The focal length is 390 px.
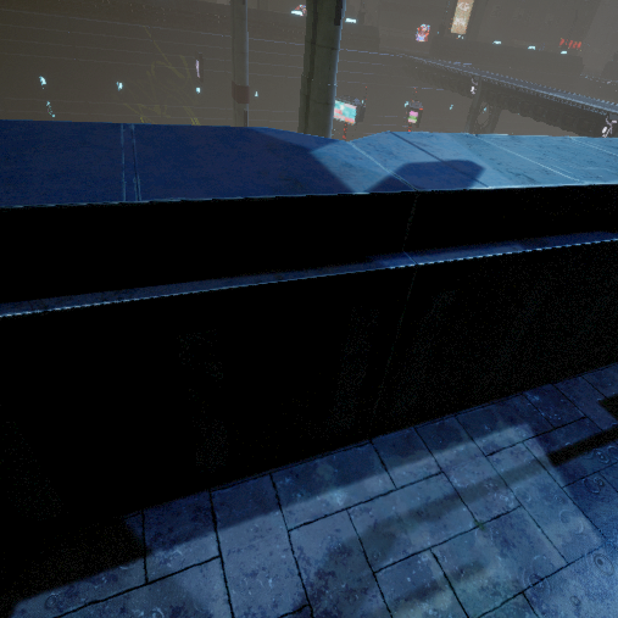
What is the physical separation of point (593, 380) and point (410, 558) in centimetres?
282

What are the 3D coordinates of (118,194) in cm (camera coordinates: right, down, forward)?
(-76, -46, 163)

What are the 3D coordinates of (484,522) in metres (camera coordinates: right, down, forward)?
(1.24, 1.49, 2.66)

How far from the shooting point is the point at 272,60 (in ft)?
124

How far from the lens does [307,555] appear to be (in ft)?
7.99

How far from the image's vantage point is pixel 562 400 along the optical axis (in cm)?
361

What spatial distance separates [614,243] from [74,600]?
4.07 metres

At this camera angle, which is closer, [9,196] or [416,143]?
[9,196]

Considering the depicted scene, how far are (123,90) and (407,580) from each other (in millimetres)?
43111

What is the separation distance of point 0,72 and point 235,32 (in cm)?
2159

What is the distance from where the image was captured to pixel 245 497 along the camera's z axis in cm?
270

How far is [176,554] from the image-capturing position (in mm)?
2408

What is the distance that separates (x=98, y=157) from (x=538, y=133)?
66.8m

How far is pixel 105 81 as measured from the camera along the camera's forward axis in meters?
35.1

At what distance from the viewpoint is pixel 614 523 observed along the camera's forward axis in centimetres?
270

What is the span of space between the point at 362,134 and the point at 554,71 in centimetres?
2925

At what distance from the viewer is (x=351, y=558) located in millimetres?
2432

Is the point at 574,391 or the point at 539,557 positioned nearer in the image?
the point at 539,557

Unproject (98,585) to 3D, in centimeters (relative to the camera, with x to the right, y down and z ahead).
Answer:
(-117, 154, 227)

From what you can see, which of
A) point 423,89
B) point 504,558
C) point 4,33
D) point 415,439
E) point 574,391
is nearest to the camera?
point 504,558

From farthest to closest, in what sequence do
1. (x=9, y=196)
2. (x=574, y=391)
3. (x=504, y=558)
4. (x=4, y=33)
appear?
(x=4, y=33), (x=574, y=391), (x=504, y=558), (x=9, y=196)

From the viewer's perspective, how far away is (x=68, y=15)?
3205 cm

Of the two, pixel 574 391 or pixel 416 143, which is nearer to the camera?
pixel 416 143
